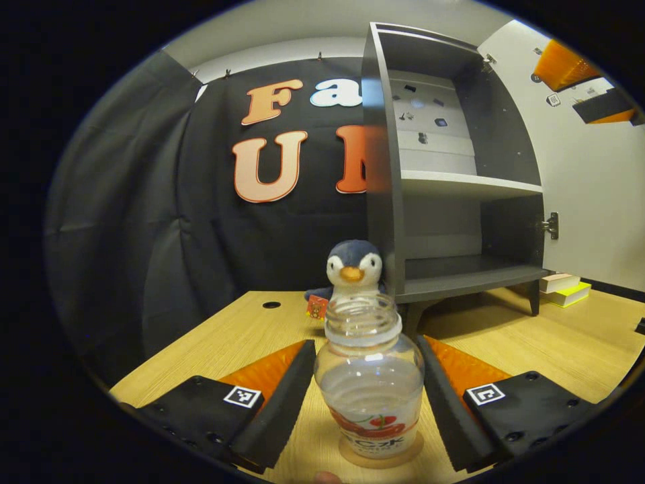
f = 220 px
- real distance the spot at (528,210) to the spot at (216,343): 0.78 m
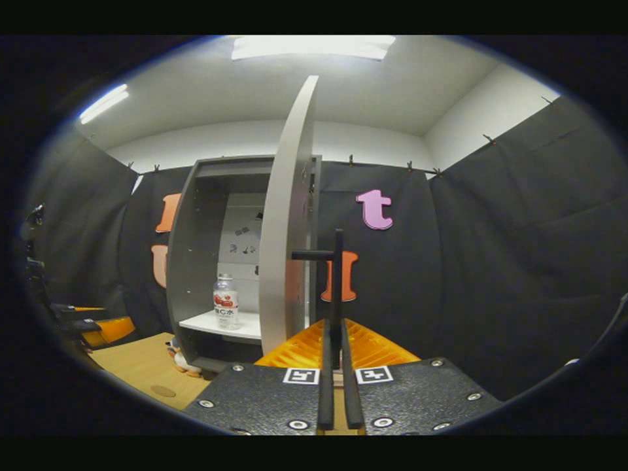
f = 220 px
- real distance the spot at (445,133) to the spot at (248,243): 2.03 m
